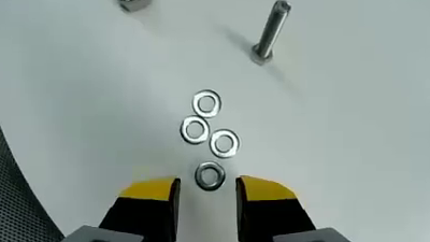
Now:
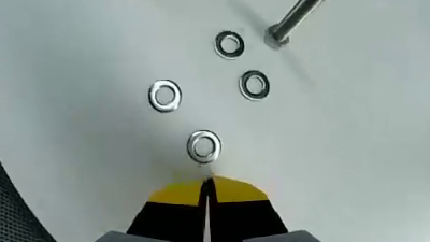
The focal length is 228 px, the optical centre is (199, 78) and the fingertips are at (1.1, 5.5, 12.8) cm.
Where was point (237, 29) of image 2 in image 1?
[225, 51]
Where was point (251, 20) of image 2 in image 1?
[238, 42]
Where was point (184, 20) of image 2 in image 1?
[179, 48]
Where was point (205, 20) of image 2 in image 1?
[197, 47]
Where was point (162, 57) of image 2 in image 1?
[163, 82]
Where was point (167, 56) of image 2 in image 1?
[167, 81]
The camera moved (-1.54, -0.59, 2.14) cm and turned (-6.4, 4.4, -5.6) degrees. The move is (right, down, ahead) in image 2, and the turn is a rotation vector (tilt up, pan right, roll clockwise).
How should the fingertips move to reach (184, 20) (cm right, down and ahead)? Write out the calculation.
In image 1: (179, 48)
Lens distortion: small
Without the rotation = (179, 48) rotated by (6.4, -4.4, 5.6) degrees = (165, 18)
Shift in x = 165 − 184 = -19 px
Pixels from centre = 165 − 199 = -34 px
Depth = (focal length × move right − pixels from centre × move ahead) / shift = (228 × (-1.54) − (-34) × 2.14) / (-19) = (-351.12 − (-72.76)) / (-19) = -278.36 / (-19) = 14.7 cm
Right of the camera = (x − centre x) × depth / focal length = (184 − 199) × 14.7 / 228 = -1.0 cm
Down from the camera = (y − centre y) × depth / focal length = (20 − 78) × 14.7 / 228 = -3.7 cm
Offset = (right, down, depth) − fingertips = (-1.0, -3.7, 14.7) − (1.1, 5.5, 12.8) = (-2.1, -9.2, 1.9) cm
Would closing now pinch that exact spot? no
